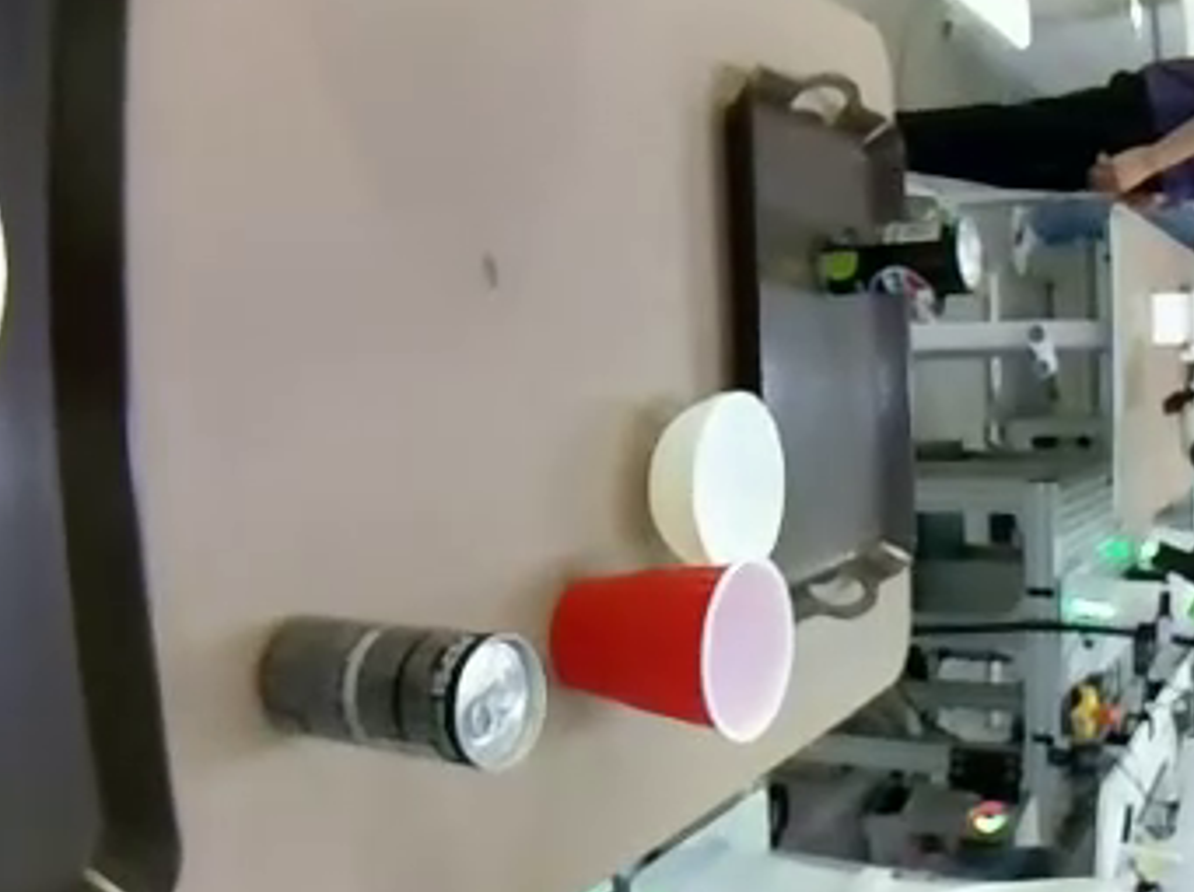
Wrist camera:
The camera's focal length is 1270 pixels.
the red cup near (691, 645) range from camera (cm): 70.5
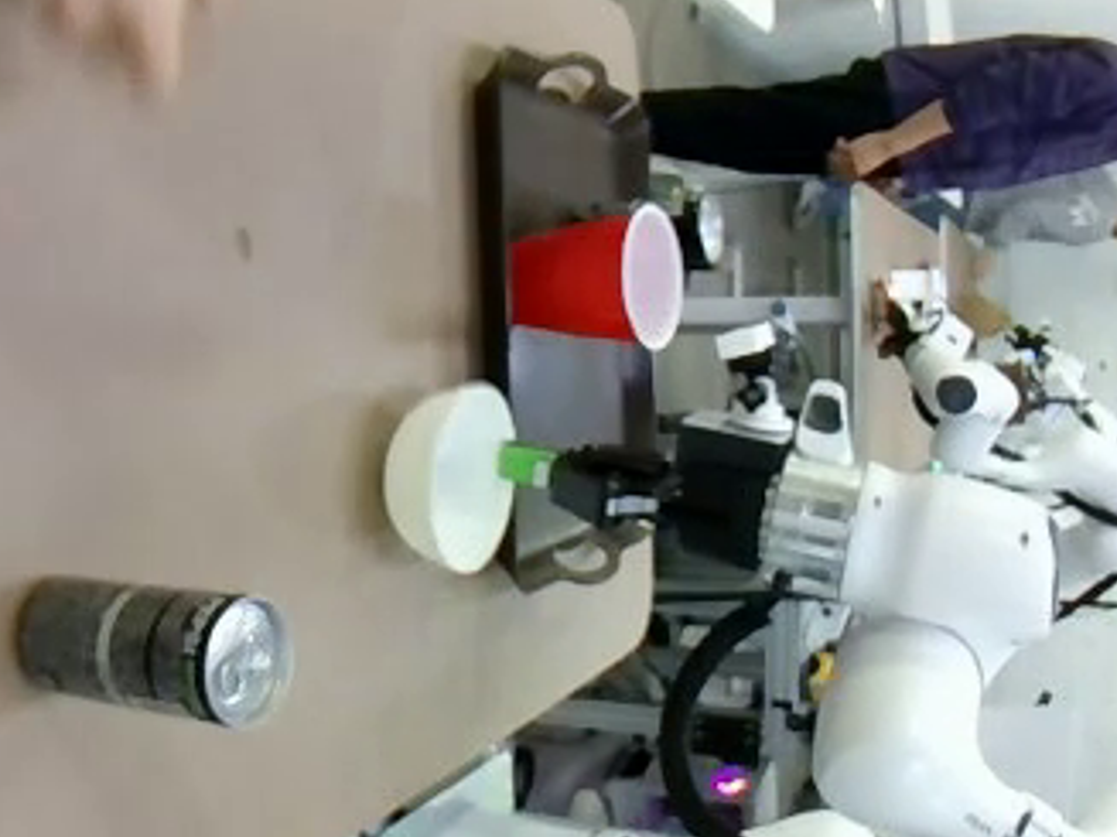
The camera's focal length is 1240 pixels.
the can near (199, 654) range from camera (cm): 49.8
